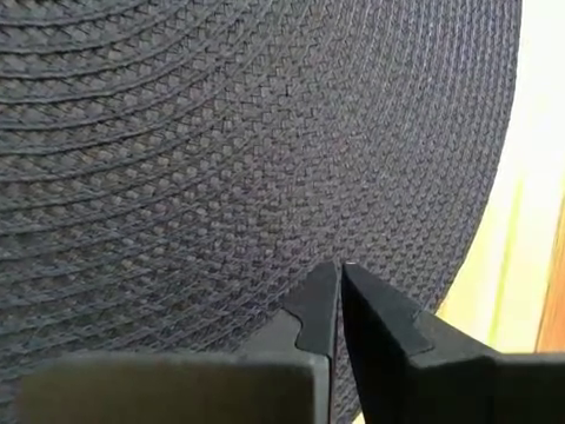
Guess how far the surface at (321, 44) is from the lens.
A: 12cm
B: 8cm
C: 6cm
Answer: A: 12cm
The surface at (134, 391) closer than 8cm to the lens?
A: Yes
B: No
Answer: A: Yes
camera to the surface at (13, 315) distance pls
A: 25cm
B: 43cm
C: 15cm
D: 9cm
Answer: D: 9cm
